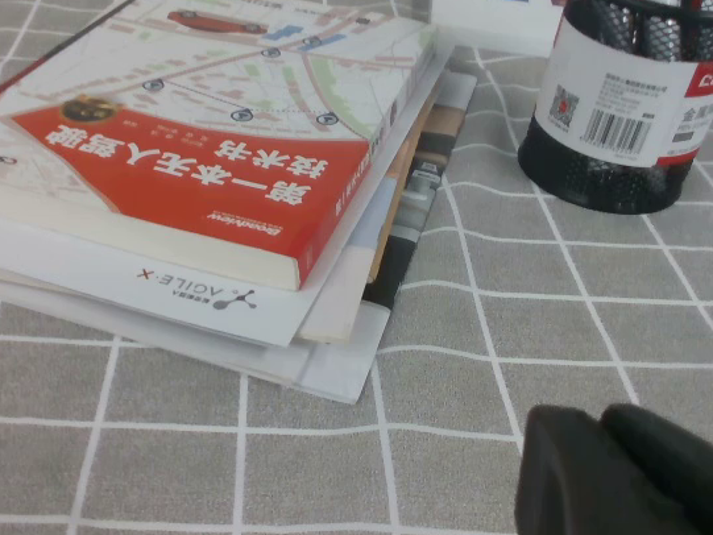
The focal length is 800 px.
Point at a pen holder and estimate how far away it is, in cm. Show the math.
Position in the image: (624, 113)
Opposite edges: (595, 208), (653, 2)
Apparent size = √((653 − 595)² + (208 − 2)²) = 214 px
True size ≈ 9.9 cm
Depth = focal length × true size ÷ apparent size = 800 × 9.9 ÷ 214 = 37.0 cm
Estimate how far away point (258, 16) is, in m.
0.47
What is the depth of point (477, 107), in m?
0.47
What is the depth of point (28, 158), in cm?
34.5
